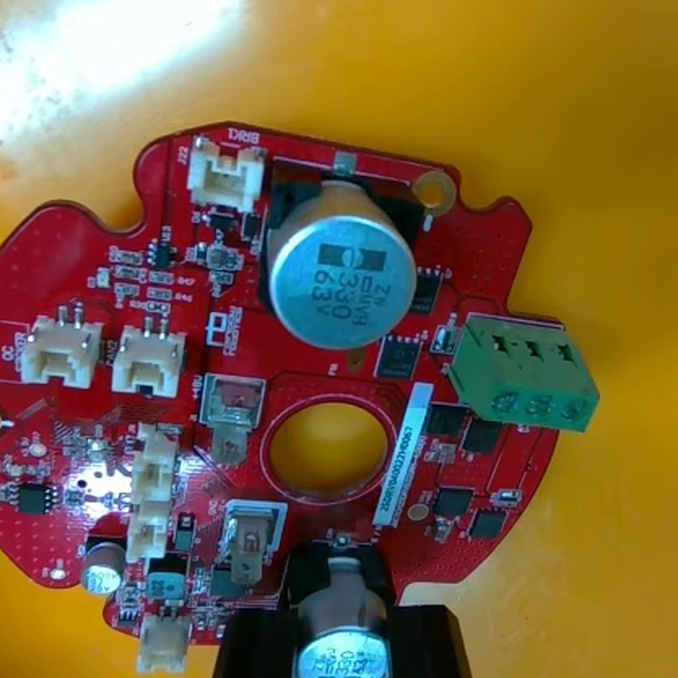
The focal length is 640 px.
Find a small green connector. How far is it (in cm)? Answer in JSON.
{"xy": [496, 369], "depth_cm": 8.6}
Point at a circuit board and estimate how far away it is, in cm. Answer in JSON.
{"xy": [65, 446], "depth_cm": 9.1}
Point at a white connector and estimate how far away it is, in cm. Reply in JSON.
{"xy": [210, 178], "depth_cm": 7.6}
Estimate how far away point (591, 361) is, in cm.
10.1
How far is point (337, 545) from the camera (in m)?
0.11
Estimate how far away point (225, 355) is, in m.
0.09
